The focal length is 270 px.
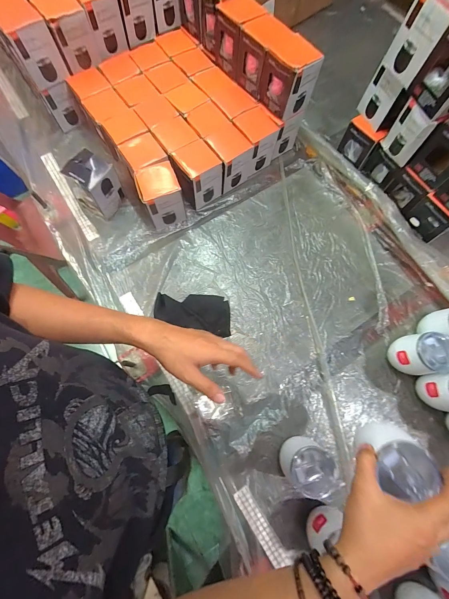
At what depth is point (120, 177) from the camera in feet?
2.688

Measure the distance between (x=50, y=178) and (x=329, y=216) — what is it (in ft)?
2.678

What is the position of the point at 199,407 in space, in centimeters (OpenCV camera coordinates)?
(-5.2, 23.0, 57.6)

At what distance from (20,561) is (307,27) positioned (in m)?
1.509

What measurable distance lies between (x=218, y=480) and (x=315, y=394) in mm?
276

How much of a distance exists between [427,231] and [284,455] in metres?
0.644

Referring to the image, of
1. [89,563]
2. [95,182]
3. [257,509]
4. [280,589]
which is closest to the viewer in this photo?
[89,563]

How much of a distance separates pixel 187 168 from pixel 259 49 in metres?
0.319

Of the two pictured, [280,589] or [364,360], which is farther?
[364,360]

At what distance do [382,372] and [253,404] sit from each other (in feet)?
1.028

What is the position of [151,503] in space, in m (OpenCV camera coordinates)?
(-0.091, 0.255, 0.338)

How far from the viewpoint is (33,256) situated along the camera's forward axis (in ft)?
3.689

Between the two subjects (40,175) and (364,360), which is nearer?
(364,360)

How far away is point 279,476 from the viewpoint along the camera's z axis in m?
0.565

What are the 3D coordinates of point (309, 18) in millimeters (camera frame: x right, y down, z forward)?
(322, -1058, 1018)

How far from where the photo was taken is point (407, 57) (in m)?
0.546

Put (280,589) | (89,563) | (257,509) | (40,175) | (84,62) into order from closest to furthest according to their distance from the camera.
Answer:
(89,563)
(280,589)
(257,509)
(84,62)
(40,175)

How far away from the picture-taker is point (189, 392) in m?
0.612

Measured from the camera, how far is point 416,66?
1.775 feet

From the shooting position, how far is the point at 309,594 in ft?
0.902

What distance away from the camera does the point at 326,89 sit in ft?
3.079

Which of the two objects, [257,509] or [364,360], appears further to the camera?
[364,360]

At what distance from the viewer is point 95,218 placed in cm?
75.5
